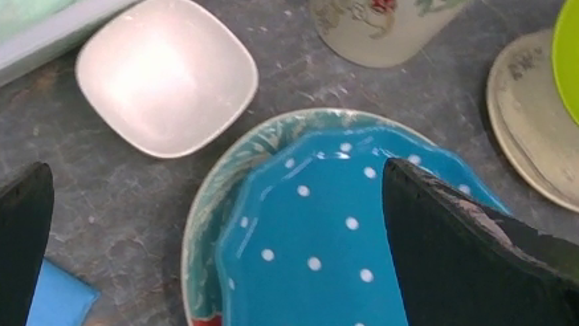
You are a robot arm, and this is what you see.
1. Along the tool's pointing axis, how far past the tip is the square white bowl at pixel (168, 77)?
Roughly 185 millimeters.
2. Along the tool's pointing axis, how far past the tip is the blue cloth at pixel (62, 293)?
Roughly 46 millimeters.
3. Along the tool's pointing axis, how far past the tip is the blue white-dotted plate at pixel (317, 325)?
Roughly 32 millimeters.
4. Left or right of the claw is the square white bowl at pixel (168, 77)?
Left, I think.
5. teleop check: sideways distance from claw to the blue white-dotted plate at pixel (317, 325)?
Probably 58 millimeters to the right.
